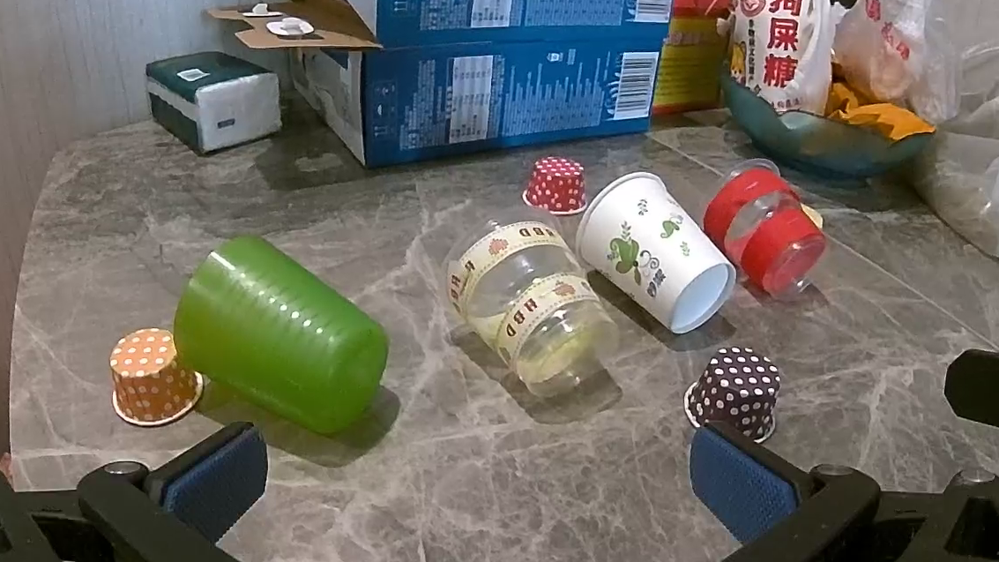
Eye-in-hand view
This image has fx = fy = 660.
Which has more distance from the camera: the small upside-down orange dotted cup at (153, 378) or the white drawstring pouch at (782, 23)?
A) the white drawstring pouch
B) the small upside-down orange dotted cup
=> A
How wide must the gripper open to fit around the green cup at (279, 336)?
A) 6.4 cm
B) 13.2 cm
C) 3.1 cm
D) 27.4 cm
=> A
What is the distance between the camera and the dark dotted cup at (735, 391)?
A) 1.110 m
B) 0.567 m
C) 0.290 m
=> C
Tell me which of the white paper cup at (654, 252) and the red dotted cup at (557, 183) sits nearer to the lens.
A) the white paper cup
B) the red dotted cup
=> A
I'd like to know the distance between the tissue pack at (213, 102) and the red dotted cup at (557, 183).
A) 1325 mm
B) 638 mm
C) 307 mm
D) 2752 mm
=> C
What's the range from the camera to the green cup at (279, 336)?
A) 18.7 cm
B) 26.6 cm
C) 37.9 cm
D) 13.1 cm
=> B
